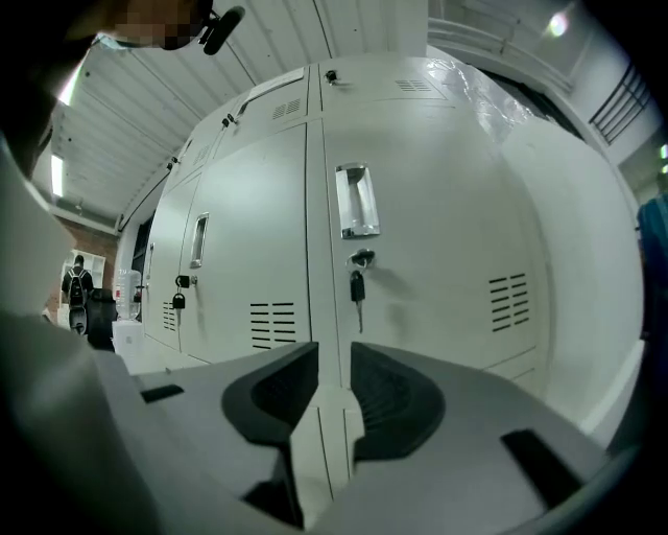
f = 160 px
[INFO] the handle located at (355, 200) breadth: 4.5 cm
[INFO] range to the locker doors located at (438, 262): 15.1 cm
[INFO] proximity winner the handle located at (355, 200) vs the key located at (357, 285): the key
